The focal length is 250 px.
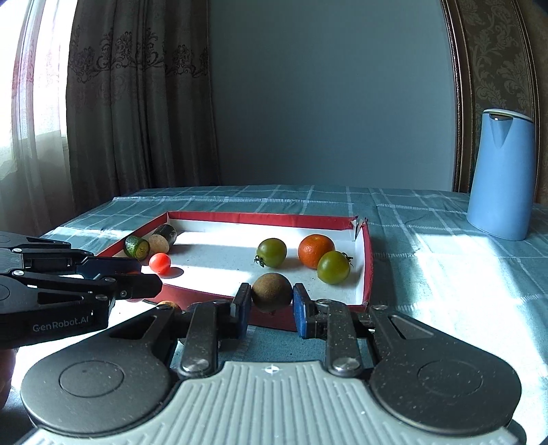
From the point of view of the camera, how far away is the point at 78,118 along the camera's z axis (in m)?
0.745

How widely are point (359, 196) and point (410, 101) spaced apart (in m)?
0.661

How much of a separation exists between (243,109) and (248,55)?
12.26 inches

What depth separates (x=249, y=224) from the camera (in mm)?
393

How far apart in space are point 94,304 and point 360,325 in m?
0.123

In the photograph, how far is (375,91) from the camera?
932 mm

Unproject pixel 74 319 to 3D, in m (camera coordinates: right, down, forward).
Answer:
(-0.094, 0.044, 0.090)

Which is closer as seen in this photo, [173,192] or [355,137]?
[173,192]

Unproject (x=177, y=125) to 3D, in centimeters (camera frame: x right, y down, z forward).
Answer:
(-49.4, -53.9, 121.2)

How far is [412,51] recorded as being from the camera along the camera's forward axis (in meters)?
0.770

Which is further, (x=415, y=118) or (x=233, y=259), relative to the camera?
(x=415, y=118)

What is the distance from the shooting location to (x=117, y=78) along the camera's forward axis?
30.33 inches

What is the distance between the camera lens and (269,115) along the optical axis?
1.218 m

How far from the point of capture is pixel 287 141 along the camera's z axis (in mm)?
1227

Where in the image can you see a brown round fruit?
[271, 291]

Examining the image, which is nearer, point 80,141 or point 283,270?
point 283,270

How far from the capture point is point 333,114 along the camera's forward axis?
1.068 meters

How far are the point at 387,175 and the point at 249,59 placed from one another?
920 mm
